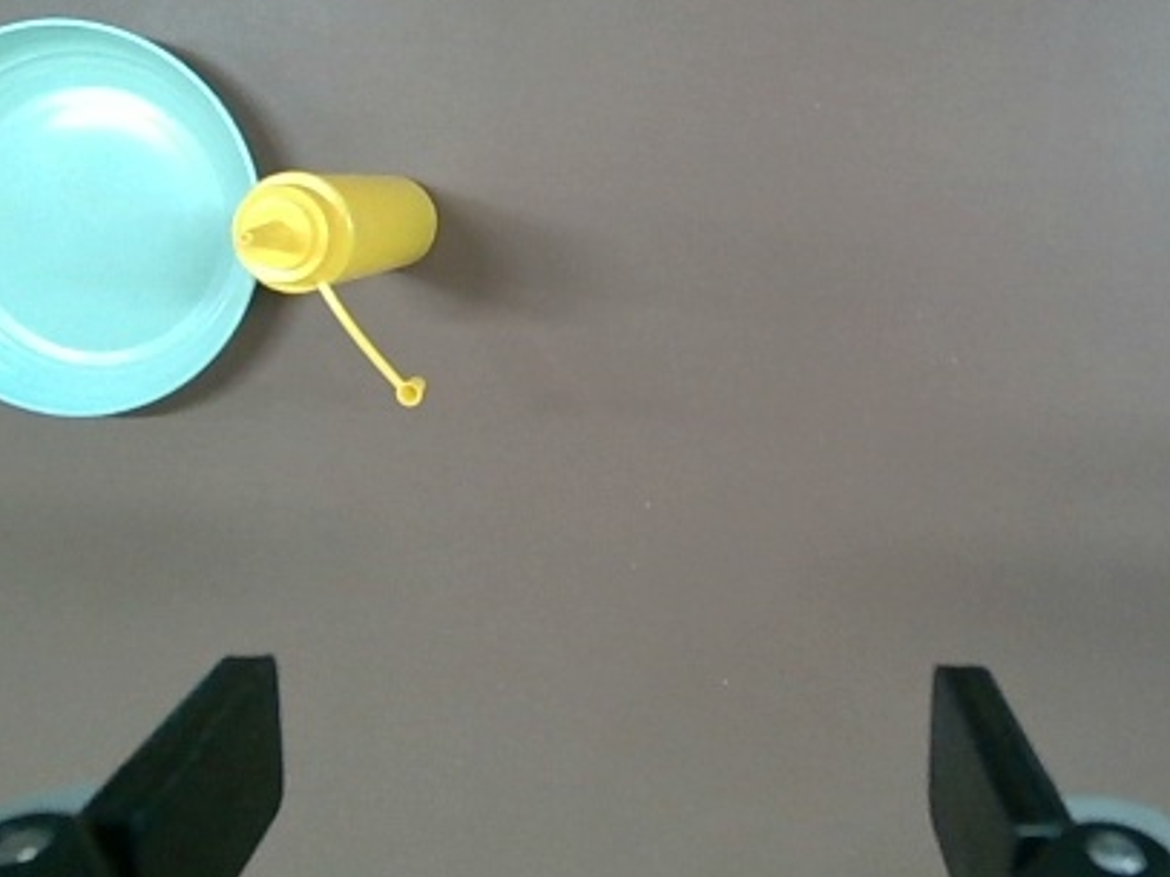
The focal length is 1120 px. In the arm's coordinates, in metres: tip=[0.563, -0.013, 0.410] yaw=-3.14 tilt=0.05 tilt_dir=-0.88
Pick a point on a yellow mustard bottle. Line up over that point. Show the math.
Yellow mustard bottle: at (334, 225)
Going straight down, the gripper lands at: (688, 340)
Gap right in the picture ≈ -0.134 m
Gap up in the picture ≈ 0.064 m
Picture right, in the arm's axes = (cos(yaw), sin(yaw)) = (cos(-3.14), sin(-3.14)) = (-1.000, -0.002)
Picture up, in the arm's axes = (-sin(yaw), cos(yaw)) = (0.002, -1.000)
Move = gap right * picture right + gap up * picture up = -0.134 * (-1.000, -0.002) + 0.064 * (0.002, -1.000) = (0.134, -0.064) m
New position = tip + move = (0.563, -0.013) + (0.134, -0.064) = (0.697, -0.077) m
Distance to move = sqrt(0.134^2 + (-0.064)^2) = 0.148 m
Lined up to begin with (within 0.02 m)? 0.148 >= 0.02, so no
